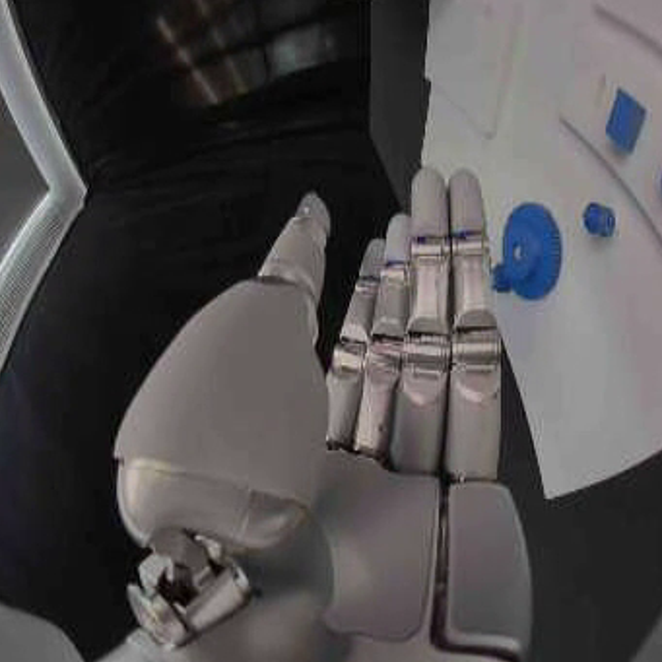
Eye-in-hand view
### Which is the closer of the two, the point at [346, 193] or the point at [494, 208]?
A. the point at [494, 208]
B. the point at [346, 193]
A

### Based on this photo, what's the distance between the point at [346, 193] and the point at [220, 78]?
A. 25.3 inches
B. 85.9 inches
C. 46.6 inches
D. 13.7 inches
A

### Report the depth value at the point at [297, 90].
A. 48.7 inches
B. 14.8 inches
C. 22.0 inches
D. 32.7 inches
D

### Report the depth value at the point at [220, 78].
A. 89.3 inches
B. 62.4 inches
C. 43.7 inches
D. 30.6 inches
D

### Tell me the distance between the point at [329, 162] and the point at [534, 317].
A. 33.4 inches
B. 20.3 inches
A

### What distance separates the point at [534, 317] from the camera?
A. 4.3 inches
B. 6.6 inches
B

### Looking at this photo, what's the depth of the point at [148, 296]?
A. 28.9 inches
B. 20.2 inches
A

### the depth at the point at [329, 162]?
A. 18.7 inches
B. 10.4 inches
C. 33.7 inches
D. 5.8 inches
C

